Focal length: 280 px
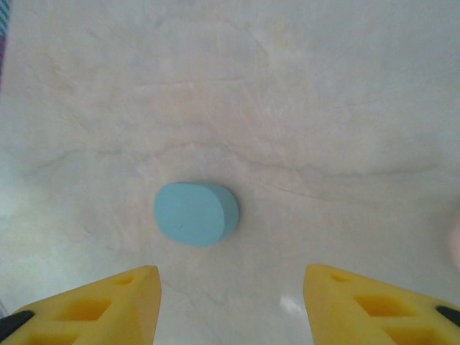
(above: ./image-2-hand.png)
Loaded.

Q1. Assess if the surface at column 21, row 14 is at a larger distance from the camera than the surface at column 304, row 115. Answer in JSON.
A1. {"value": true}

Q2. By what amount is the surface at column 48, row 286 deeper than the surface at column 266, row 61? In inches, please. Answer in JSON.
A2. {"value_in": 6.1}

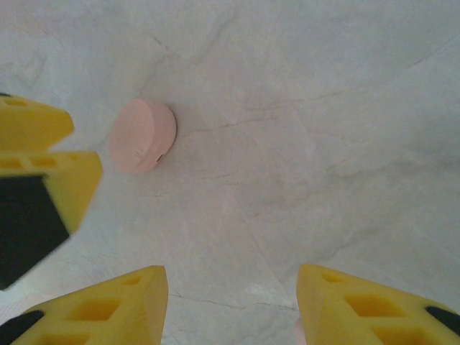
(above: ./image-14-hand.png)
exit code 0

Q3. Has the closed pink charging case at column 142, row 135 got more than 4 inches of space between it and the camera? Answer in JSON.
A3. {"value": true}

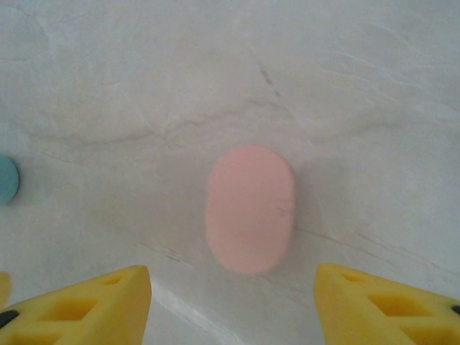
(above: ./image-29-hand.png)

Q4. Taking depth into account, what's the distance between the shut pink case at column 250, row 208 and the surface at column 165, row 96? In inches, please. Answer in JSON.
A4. {"value_in": 3.5}

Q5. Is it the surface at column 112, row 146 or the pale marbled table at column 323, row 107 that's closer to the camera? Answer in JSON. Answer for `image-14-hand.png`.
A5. {"value": "pale marbled table at column 323, row 107"}

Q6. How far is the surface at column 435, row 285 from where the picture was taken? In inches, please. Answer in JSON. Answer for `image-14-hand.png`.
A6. {"value_in": 4.8}

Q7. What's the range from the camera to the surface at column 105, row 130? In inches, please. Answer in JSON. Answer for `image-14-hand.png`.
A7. {"value_in": 10.1}

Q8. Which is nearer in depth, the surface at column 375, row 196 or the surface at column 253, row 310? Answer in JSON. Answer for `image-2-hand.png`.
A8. {"value": "surface at column 375, row 196"}

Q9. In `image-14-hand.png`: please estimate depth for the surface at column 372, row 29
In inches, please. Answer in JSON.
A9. {"value_in": 4.9}

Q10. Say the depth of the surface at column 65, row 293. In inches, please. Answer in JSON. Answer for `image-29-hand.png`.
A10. {"value_in": 2.8}

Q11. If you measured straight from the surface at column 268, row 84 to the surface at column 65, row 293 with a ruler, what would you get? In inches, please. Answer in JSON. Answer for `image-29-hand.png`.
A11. {"value_in": 5.1}

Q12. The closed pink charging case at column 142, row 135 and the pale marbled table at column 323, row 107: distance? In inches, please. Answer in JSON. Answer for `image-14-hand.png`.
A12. {"value_in": 4.6}

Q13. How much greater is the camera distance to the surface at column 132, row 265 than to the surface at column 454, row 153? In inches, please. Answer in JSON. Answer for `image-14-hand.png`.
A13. {"value_in": 5.6}

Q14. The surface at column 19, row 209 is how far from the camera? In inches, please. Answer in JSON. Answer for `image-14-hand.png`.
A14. {"value_in": 4.3}

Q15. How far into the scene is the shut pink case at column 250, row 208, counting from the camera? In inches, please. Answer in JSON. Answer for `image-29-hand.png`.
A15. {"value_in": 5.1}

